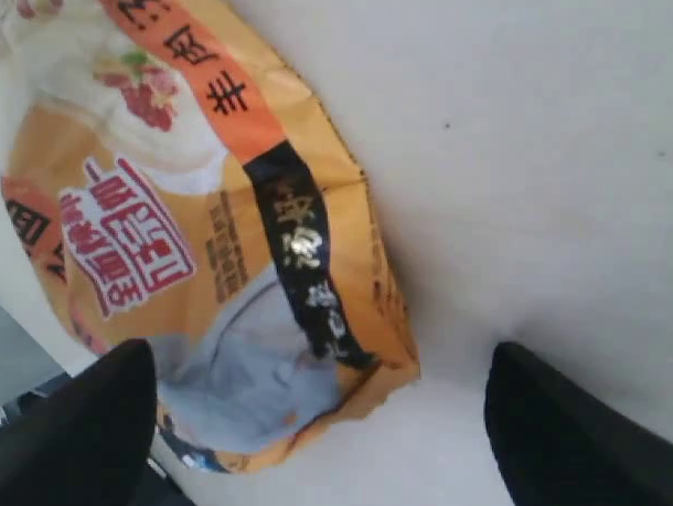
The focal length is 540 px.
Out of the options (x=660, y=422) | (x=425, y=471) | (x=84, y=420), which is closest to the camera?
(x=84, y=420)

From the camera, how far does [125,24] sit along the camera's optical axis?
135 millimetres

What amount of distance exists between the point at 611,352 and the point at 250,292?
77 millimetres

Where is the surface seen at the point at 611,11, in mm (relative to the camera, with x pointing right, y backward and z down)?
(43, -86, -38)

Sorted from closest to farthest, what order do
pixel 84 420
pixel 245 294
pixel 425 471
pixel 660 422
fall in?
pixel 84 420 → pixel 660 422 → pixel 245 294 → pixel 425 471

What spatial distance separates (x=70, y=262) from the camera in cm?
15.7

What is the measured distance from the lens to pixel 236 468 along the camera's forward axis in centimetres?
17.0

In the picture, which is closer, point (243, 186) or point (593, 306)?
point (593, 306)

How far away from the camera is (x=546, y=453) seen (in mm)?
96

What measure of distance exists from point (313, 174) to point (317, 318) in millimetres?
36

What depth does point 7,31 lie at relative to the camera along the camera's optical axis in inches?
5.68

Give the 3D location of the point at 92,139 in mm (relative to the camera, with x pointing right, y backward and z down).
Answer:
(-65, -144, -30)

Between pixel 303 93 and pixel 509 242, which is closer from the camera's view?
pixel 509 242

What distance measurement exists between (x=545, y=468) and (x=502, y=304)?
3.7cm

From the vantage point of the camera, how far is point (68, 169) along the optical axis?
150mm

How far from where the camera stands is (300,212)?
0.13 metres

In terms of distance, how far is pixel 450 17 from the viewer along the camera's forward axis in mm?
105

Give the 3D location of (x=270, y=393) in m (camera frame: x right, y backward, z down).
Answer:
(-0.015, -0.128, 0.033)

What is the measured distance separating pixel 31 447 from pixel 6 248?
513mm

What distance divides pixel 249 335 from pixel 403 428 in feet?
0.22

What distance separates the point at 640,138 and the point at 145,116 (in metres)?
0.11

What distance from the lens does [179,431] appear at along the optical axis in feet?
0.51

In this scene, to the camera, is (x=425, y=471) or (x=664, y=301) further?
(x=425, y=471)
